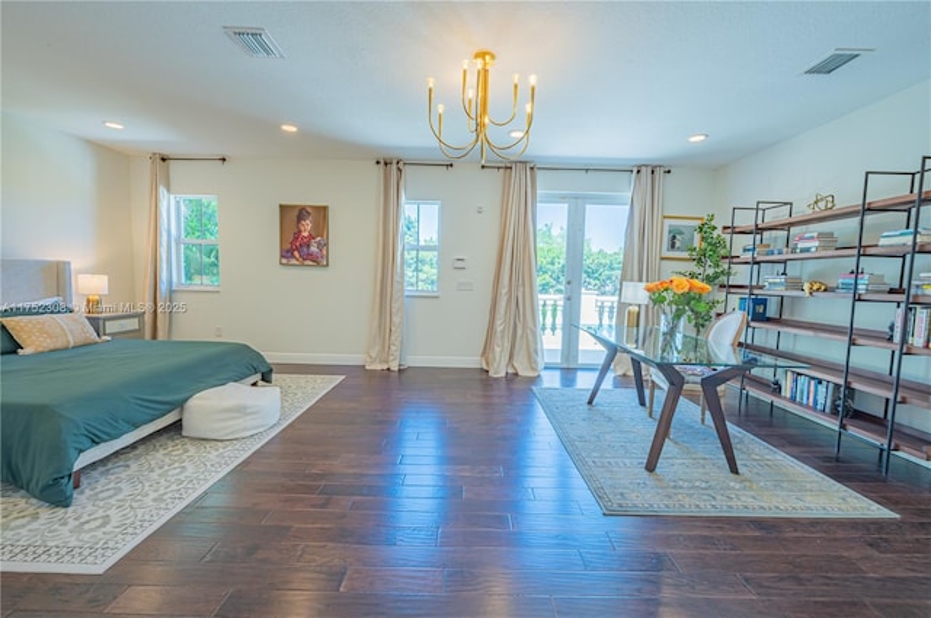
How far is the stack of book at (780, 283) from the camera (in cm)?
349.8
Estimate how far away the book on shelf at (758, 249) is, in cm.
377.7
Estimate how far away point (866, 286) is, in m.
2.676
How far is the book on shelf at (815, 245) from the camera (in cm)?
313.0
